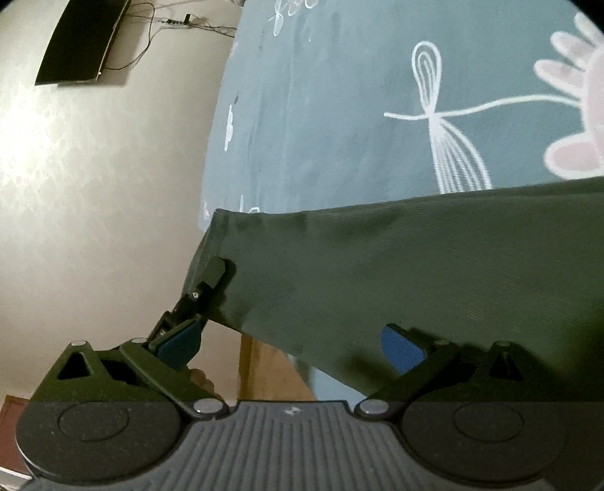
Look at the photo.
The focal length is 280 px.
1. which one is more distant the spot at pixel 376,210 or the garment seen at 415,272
The spot at pixel 376,210.
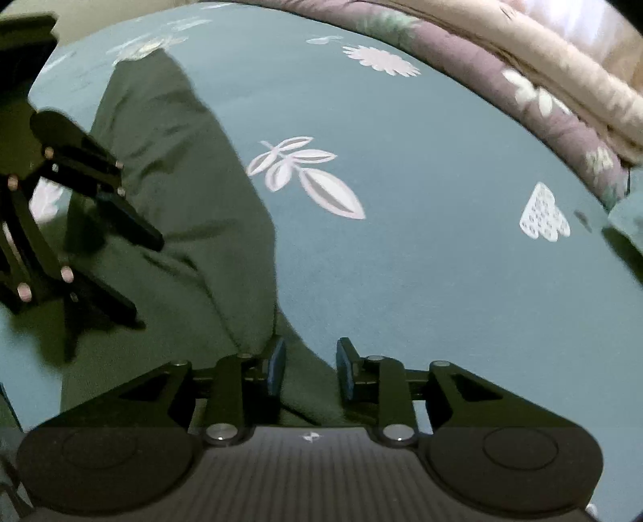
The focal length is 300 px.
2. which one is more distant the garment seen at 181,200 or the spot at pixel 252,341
The garment seen at 181,200.
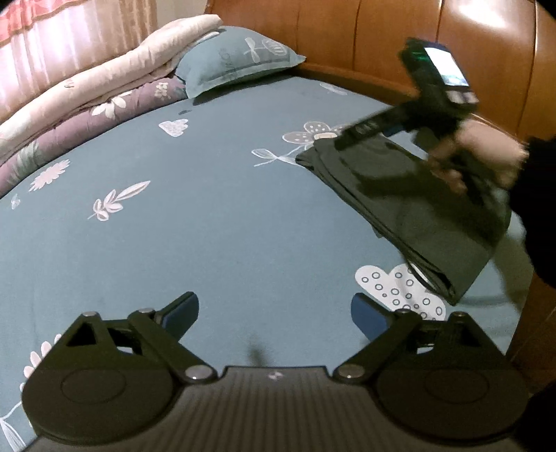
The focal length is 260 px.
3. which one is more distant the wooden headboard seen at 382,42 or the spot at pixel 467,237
The wooden headboard seen at 382,42.
